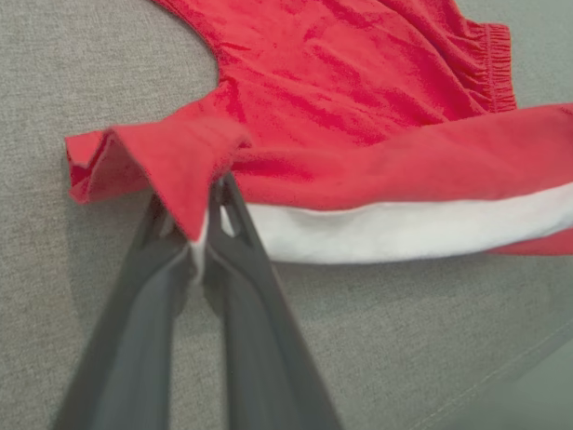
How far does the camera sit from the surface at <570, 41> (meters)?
~0.499 meters.
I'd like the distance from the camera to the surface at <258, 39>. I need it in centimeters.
~26.4 centimeters.
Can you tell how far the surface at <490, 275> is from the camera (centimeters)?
~31.6 centimeters.
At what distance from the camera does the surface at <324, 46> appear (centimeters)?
~28.4 centimeters.
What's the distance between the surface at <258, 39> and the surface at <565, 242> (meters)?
~0.194 meters.
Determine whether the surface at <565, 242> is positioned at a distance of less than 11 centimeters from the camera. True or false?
False.
